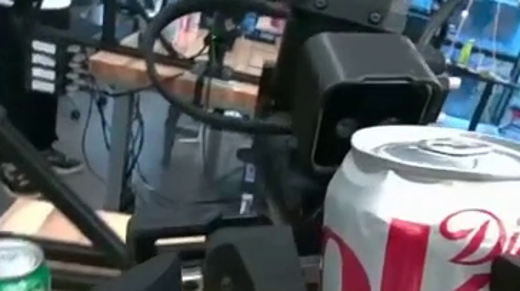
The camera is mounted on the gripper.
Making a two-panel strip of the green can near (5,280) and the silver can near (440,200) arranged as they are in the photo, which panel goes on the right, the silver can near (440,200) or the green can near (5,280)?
The silver can

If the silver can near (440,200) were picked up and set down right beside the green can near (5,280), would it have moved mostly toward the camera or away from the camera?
Away from the camera

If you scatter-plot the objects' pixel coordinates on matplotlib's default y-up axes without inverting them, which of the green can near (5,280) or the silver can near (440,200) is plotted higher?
The green can

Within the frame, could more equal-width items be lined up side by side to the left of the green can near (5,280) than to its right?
No

